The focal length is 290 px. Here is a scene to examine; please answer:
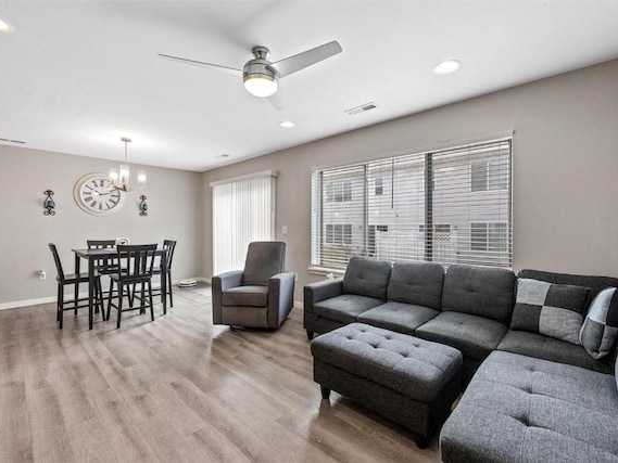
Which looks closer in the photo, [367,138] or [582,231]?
[582,231]

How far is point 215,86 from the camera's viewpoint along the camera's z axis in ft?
8.08

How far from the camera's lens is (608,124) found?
214 cm

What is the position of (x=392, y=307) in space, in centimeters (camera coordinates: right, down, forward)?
(78, 71, 270)

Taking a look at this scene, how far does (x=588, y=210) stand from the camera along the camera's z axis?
2.22 m

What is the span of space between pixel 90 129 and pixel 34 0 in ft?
7.72

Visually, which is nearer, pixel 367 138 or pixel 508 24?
pixel 508 24

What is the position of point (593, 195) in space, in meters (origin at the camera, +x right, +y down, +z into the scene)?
(2.15, -0.27, 2.20)

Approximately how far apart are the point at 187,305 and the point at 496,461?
4.32 metres

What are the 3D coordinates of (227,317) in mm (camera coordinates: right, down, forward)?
(-951, 1002, 3352)

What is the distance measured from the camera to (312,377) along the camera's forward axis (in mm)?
2359

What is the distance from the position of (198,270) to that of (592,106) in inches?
257

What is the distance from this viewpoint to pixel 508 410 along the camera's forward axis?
1217 millimetres

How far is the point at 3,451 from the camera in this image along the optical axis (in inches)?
61.5

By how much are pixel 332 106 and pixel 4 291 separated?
211 inches

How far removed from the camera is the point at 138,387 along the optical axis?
2196 mm

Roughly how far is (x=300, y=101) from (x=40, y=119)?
9.67 feet

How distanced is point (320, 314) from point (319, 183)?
6.40ft

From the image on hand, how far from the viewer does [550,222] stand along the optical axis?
238 cm

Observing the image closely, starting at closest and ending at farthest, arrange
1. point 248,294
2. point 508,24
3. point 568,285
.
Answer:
point 508,24, point 568,285, point 248,294

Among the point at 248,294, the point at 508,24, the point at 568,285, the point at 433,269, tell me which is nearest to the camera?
the point at 508,24

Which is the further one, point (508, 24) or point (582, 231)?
point (582, 231)

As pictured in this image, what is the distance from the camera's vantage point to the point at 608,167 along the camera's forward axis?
2.14m
